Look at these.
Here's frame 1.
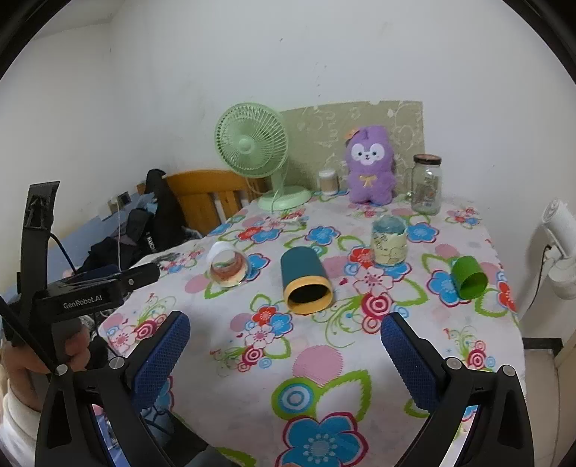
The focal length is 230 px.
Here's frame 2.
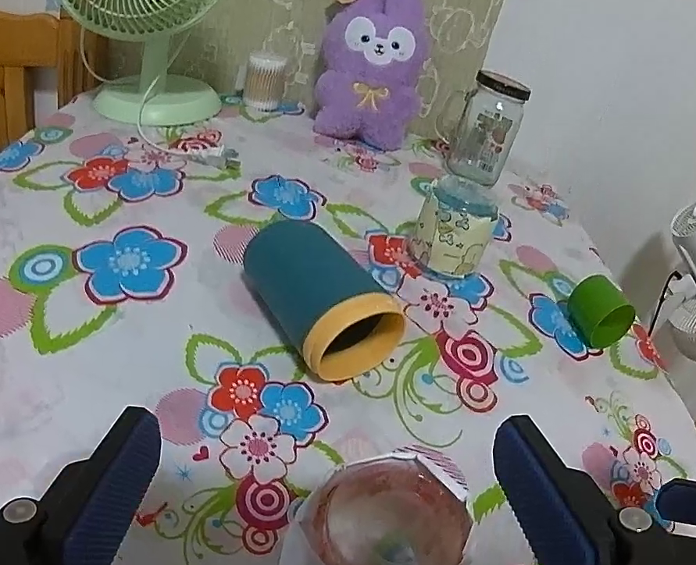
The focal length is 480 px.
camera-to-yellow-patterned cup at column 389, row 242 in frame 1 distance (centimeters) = 34.4
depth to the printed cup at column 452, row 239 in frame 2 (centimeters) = 39.3
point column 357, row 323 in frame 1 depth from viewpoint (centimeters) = 27.9
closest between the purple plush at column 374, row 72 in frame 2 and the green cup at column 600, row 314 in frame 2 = green cup
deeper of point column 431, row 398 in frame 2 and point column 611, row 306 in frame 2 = point column 611, row 306 in frame 2
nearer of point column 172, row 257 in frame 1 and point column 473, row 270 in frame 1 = point column 473, row 270 in frame 1
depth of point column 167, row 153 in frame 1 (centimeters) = 103.8
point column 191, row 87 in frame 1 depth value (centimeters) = 77.6
